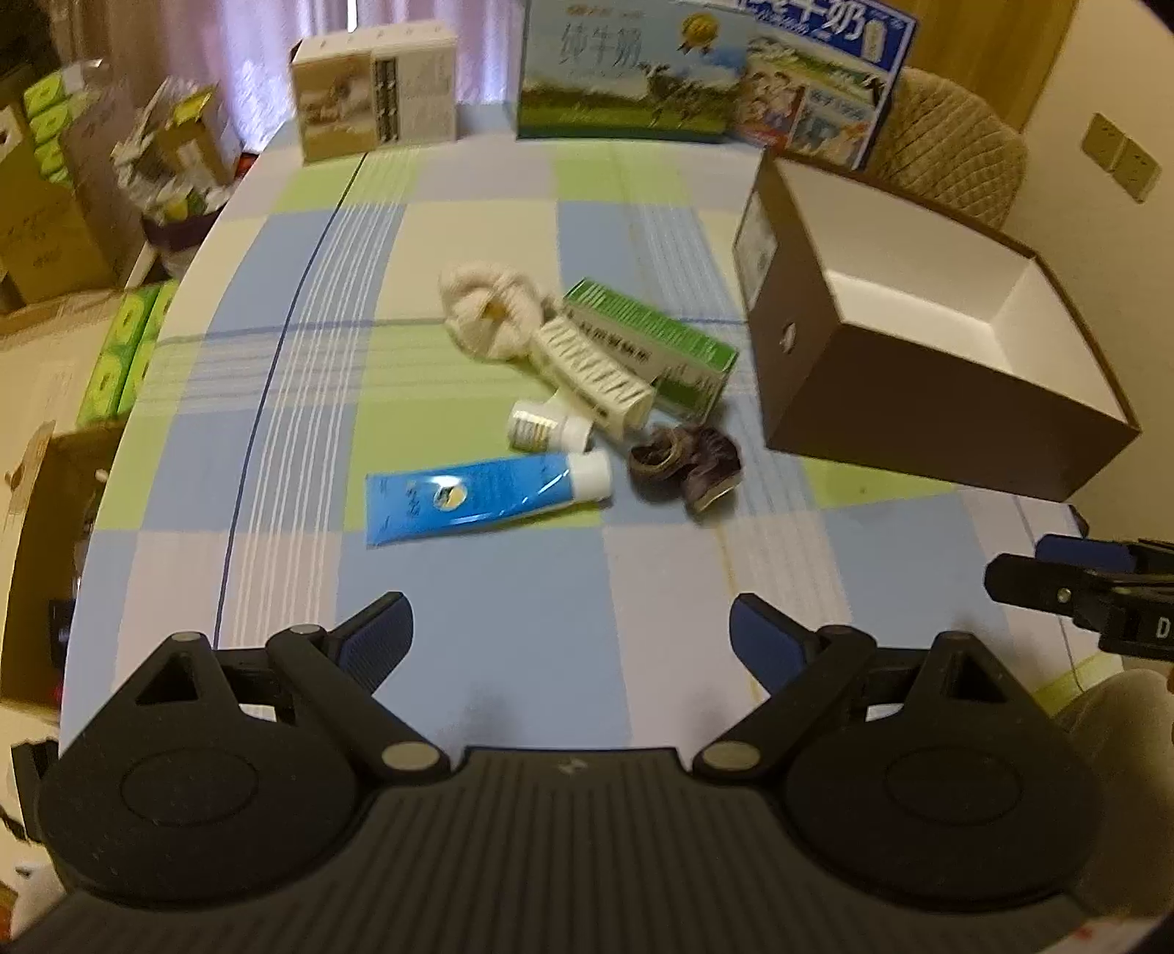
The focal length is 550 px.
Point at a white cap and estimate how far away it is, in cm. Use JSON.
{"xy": [588, 468], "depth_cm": 29.7}
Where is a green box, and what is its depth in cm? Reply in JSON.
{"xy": [679, 359], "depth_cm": 32.1}
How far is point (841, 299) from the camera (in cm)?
46.0
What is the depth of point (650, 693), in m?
0.260
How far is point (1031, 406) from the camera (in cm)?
27.3
